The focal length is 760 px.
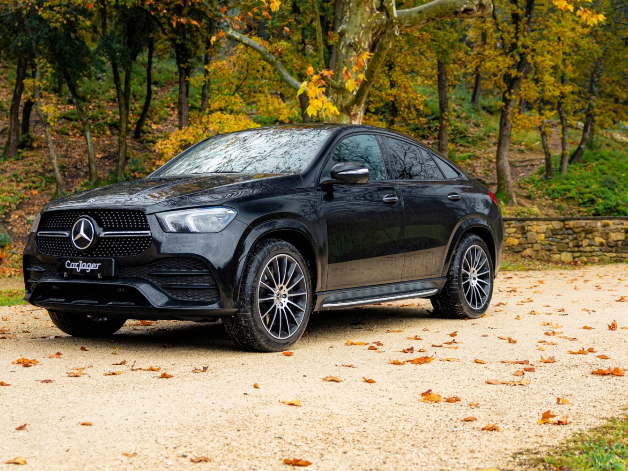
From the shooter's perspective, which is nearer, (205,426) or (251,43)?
(205,426)

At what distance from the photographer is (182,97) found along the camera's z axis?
24.8 m

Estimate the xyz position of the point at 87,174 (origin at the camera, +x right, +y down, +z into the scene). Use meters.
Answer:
(-7.59, -2.05, 24.98)

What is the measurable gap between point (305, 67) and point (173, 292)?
15.6 metres

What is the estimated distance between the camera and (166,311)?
5.34 m

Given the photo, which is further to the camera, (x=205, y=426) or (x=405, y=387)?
(x=405, y=387)

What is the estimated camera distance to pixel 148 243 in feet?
17.7

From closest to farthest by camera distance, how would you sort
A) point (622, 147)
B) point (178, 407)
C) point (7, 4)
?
point (178, 407), point (7, 4), point (622, 147)

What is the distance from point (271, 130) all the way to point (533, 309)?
4.03m

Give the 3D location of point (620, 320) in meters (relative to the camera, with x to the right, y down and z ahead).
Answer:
(3.23, 0.89, 8.24)

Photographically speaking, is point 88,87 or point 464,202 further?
point 88,87

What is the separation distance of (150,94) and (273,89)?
9748 millimetres

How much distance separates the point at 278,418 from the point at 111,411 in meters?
0.89

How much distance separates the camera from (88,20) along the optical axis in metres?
22.1

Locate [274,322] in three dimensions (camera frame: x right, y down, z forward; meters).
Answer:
(-0.31, 0.67, 5.87)

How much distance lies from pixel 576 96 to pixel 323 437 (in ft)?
97.2

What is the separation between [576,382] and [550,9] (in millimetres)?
22572

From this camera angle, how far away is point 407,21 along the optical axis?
13.1 metres

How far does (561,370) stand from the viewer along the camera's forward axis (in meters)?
5.50

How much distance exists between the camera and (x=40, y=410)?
3.98 metres

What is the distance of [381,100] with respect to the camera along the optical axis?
80.6 ft

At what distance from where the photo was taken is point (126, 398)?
169 inches

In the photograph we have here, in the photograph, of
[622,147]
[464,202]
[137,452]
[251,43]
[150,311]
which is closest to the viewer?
[137,452]
